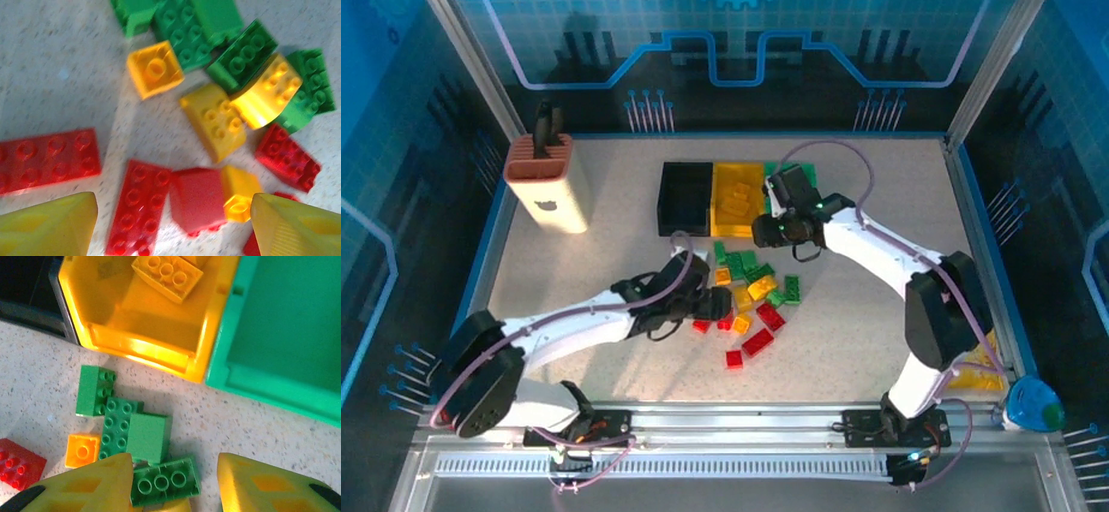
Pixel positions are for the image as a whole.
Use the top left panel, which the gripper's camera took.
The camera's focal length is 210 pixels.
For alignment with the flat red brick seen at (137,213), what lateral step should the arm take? Close to 2.4 centimetres to the left.
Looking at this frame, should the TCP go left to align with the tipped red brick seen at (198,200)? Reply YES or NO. NO
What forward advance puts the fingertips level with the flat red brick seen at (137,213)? Looks like 2.7 centimetres.
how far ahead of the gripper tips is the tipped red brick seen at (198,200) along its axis Estimated 3.4 centimetres.
